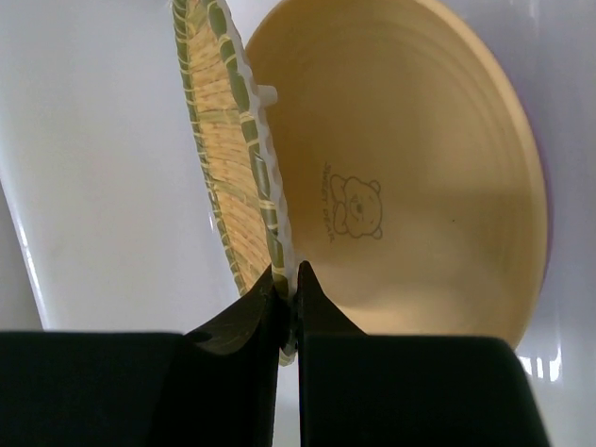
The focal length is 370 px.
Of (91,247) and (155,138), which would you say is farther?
(155,138)

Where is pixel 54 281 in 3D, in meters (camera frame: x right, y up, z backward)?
(-0.150, -0.036, -0.229)

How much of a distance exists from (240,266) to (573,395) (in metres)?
0.19

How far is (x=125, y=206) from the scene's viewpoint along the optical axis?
260mm

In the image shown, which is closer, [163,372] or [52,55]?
[163,372]

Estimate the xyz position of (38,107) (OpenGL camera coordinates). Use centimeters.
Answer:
(-15.7, 7.1, -22.5)

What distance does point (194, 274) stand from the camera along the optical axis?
0.30 metres

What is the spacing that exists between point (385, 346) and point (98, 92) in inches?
10.86

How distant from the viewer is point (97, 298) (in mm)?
246

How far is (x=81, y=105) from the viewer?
241mm

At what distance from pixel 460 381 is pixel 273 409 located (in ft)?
0.22

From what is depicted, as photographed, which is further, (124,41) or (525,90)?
(124,41)

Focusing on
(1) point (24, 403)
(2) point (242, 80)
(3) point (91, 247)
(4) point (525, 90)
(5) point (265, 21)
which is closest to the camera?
(1) point (24, 403)

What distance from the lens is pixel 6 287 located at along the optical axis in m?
0.59

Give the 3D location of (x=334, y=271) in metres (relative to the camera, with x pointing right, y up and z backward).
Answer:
(0.021, -0.027, -0.211)

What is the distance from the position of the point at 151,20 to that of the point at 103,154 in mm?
106

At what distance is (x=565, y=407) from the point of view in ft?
0.59

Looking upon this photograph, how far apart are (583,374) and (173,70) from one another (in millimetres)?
319

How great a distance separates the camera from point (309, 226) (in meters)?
0.21

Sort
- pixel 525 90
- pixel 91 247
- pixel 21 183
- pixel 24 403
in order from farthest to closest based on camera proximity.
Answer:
1. pixel 91 247
2. pixel 21 183
3. pixel 525 90
4. pixel 24 403

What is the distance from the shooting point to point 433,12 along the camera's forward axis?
14.0 centimetres

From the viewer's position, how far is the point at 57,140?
23.1 cm

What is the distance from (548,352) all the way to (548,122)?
11.1cm
